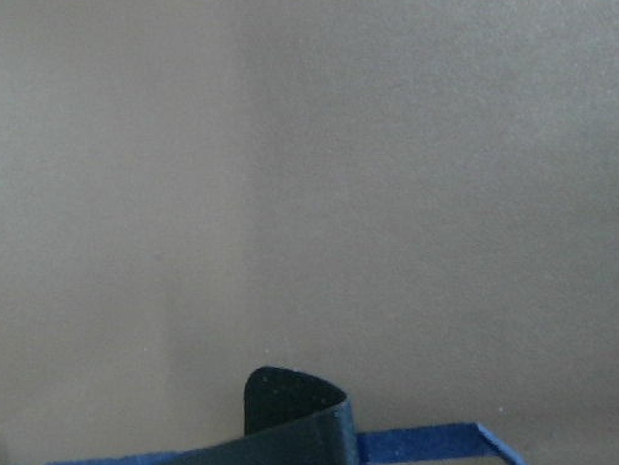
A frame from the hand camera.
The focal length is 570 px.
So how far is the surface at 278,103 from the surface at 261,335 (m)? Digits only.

0.08

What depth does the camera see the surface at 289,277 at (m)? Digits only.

0.19

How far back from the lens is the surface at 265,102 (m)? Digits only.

0.21

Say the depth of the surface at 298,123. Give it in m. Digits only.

0.20

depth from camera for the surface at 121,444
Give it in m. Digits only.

0.21

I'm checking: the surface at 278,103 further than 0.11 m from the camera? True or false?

True

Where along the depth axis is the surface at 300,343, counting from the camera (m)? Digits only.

0.19

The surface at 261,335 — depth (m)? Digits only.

0.20

